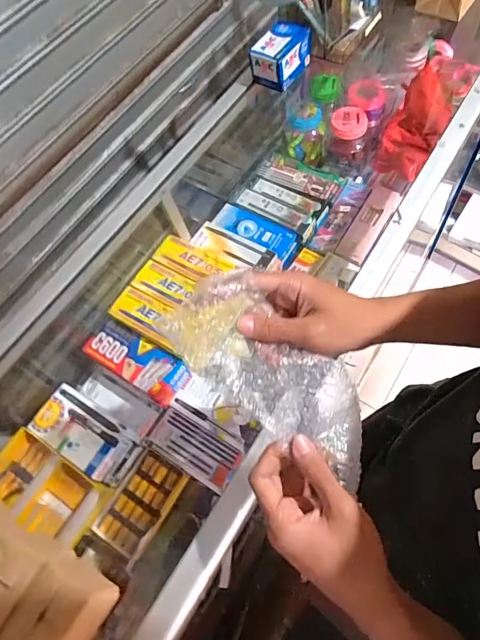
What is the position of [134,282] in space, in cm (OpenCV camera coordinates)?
(-16.8, -6.3, 67.9)

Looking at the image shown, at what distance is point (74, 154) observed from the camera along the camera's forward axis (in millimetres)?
870

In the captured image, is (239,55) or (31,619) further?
(239,55)

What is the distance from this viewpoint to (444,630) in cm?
29.9

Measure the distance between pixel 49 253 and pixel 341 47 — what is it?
721 mm

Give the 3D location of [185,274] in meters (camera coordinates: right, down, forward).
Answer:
(-0.083, -0.077, 0.669)

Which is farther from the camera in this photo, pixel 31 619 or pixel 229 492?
pixel 229 492

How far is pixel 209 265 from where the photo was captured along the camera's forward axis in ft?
2.190

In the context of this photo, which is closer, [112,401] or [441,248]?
[112,401]

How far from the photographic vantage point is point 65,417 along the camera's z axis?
636mm

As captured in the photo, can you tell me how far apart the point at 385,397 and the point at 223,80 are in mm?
1110

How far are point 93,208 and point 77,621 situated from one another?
82.5 centimetres

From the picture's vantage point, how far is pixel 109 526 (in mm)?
641

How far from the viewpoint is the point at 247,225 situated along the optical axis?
0.758 meters

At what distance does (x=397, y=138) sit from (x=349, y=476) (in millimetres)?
643

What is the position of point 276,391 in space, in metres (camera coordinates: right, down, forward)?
(0.033, 0.059, 0.336)

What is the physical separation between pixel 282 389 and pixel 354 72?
0.698 metres

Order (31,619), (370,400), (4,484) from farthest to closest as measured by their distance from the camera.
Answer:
(370,400), (4,484), (31,619)

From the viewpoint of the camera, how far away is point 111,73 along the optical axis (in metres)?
0.829

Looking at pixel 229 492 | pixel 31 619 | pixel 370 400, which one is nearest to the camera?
pixel 31 619

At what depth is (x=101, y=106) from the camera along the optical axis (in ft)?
2.823

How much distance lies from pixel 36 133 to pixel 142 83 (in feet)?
0.875

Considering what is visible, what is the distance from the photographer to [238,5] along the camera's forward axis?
988 millimetres
